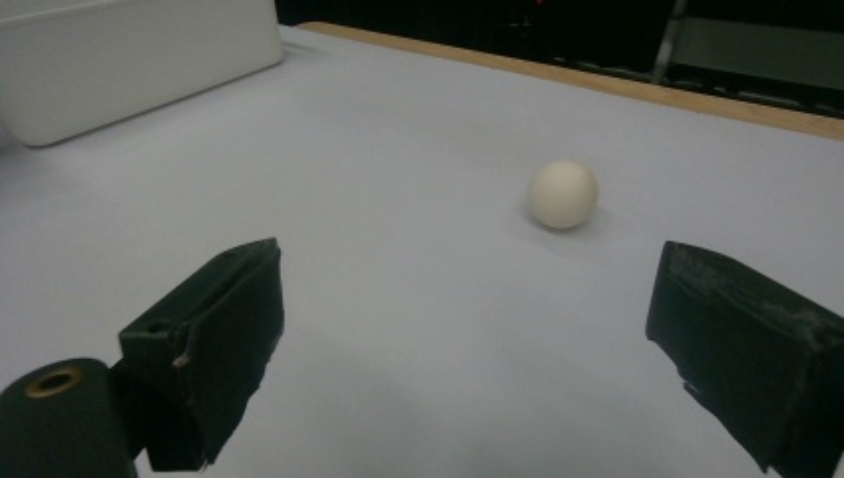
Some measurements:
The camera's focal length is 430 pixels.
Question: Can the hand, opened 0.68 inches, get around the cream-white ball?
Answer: No.

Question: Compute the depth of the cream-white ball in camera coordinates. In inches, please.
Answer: 10 inches.

